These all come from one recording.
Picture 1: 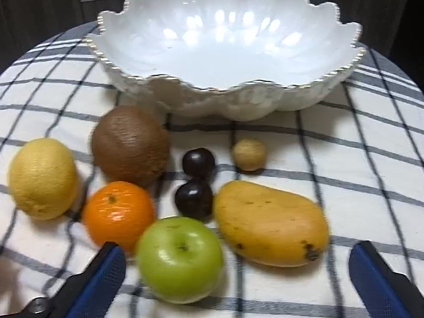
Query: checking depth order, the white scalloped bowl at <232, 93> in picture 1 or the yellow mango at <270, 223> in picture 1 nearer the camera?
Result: The yellow mango.
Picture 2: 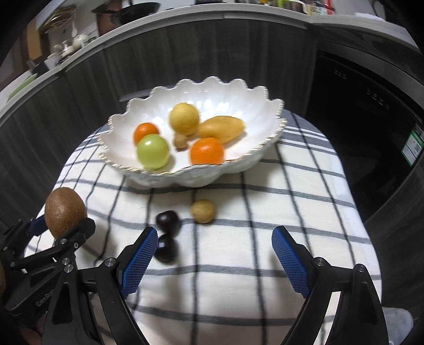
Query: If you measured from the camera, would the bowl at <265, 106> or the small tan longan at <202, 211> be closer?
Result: The small tan longan.
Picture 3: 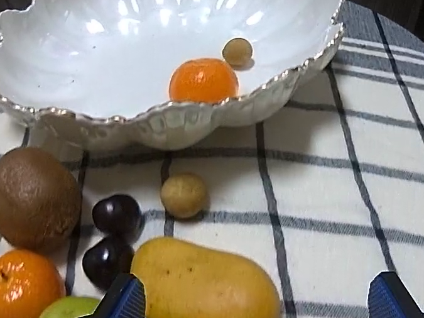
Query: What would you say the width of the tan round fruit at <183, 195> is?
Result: Around 2.7 cm.
